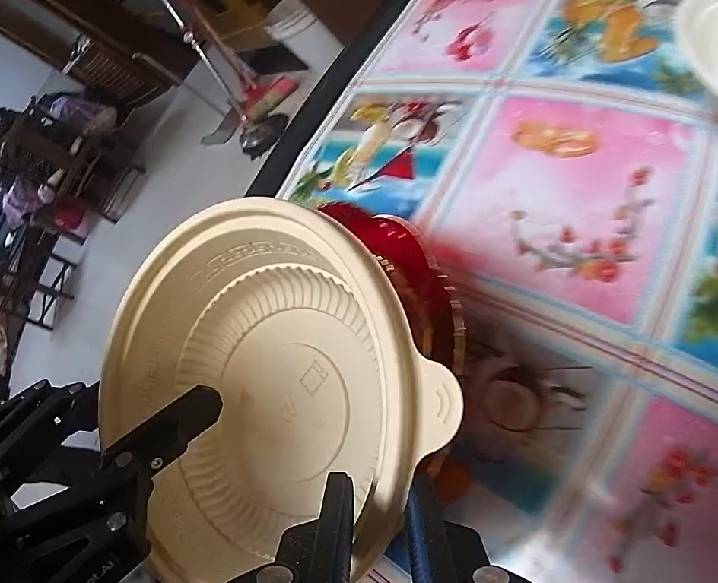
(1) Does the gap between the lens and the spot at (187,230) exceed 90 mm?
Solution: yep
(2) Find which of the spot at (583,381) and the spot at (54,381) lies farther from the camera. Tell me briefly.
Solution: Looks like the spot at (54,381).
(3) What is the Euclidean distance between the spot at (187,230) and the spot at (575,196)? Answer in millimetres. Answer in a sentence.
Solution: That's roughly 189 mm.
